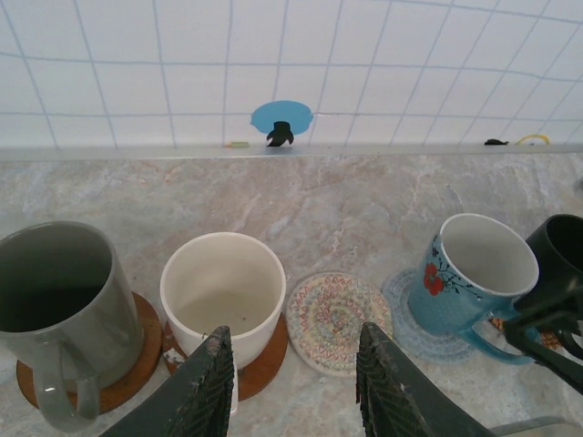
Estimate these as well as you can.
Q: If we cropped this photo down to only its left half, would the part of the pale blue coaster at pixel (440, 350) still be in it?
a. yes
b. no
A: b
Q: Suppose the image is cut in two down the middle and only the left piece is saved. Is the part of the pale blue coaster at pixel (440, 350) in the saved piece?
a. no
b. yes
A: a
